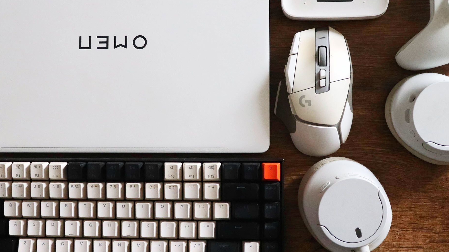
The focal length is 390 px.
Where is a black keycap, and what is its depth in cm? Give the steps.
Location: (237, 230)
Edge pixels: (216, 230), (258, 231)
Size in the image = √((258 - 216)² + (231 - 230)²) = 42 px
Real size ≈ 4.2 cm
Depth = focal length · real size / size in the image = 390 · 4.2 / 42 = 39.0 cm
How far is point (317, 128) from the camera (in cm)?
39.0
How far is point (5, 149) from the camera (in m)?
0.42
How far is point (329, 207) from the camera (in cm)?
36.7
